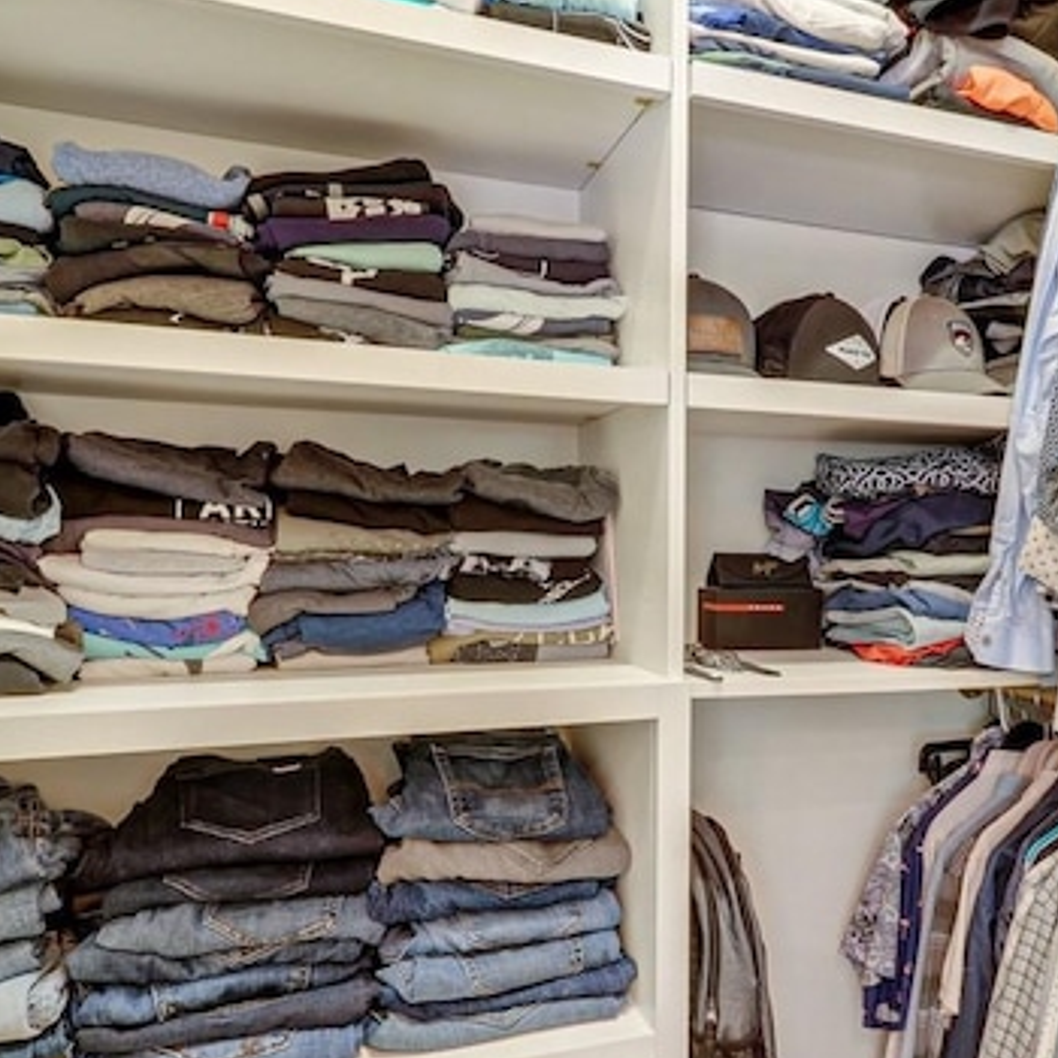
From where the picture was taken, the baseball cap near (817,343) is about 1.44 metres away.
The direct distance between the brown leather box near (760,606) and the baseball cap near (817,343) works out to 0.36 metres.
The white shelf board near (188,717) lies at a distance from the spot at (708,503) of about 0.81 metres.
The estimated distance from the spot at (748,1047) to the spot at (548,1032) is 0.31 metres.
